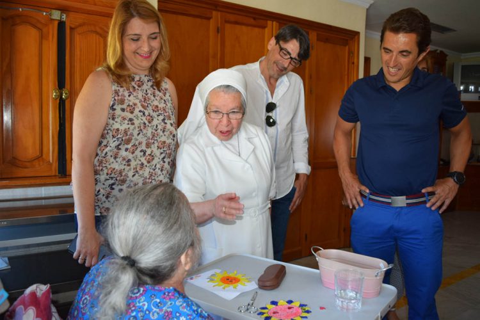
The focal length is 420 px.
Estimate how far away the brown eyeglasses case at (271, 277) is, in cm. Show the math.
Edge pixels: (259, 277), (284, 277)
Actual size ≈ 8.7 cm
Size in pixels = 284 - 259 = 25 px
Depth = focal length · actual size / size in pixels = 420 · 8.7 / 25 = 146.2 cm
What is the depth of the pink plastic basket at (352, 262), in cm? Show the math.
Edge pixels: (311, 247), (391, 267)
Actual size ≈ 27.8 cm
Size in pixels = √((391 - 311)² + (267 - 247)²) = 82 px
Depth = focal length · actual size / size in pixels = 420 · 27.8 / 82 = 142.4 cm
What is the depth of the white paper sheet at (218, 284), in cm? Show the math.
Edge pixels: (187, 279), (257, 287)
Actual size ≈ 24.5 cm
Size in pixels = √((257 - 187)² + (287 - 279)²) = 70 px
Depth = focal length · actual size / size in pixels = 420 · 24.5 / 70 = 147.0 cm
